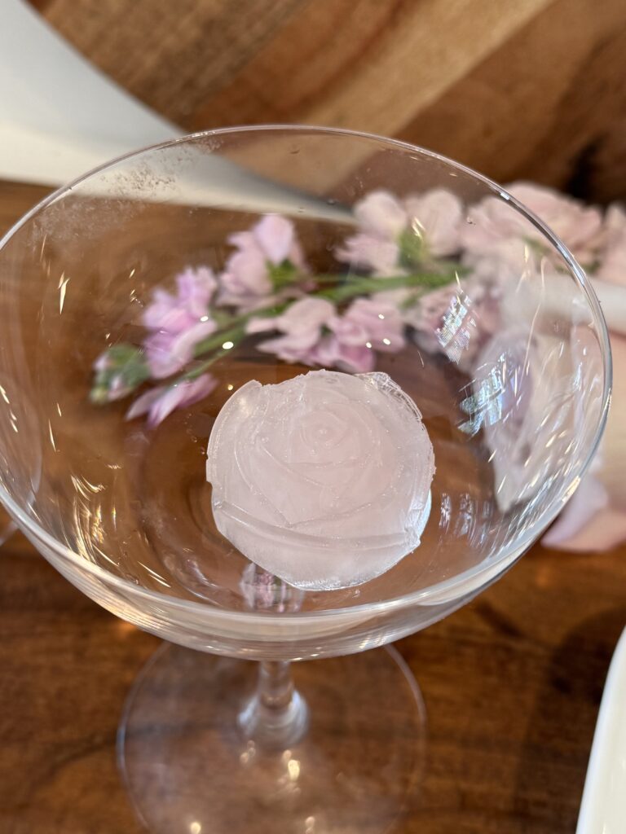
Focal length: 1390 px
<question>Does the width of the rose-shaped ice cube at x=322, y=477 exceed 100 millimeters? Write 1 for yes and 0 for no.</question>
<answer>0</answer>
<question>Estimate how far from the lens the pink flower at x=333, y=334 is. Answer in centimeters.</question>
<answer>33.1 centimeters</answer>
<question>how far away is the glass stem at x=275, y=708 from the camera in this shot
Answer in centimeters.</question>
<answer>31.9 centimeters</answer>
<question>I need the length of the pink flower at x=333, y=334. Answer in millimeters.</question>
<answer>36 millimeters</answer>
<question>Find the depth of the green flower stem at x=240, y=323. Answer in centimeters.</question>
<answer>33.0 centimeters</answer>
